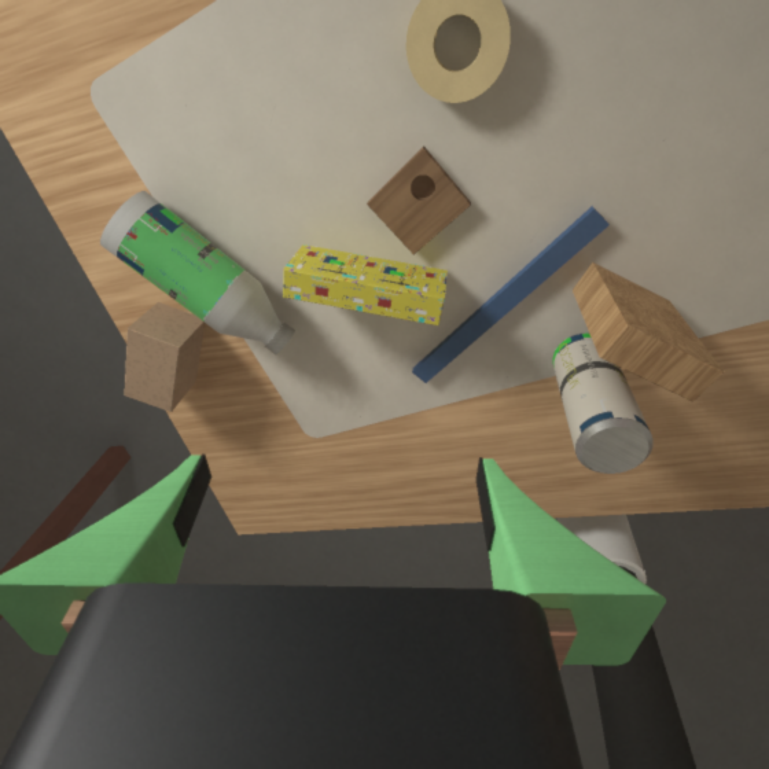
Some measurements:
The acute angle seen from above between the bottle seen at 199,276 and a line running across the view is 41°.
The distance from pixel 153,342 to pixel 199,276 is 3 inches.
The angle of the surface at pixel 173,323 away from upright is 0°.
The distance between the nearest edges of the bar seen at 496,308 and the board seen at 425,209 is 3 inches.
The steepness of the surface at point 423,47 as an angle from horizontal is 0°.
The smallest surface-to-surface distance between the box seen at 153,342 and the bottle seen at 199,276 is 1 inch.
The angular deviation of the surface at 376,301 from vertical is 90°.
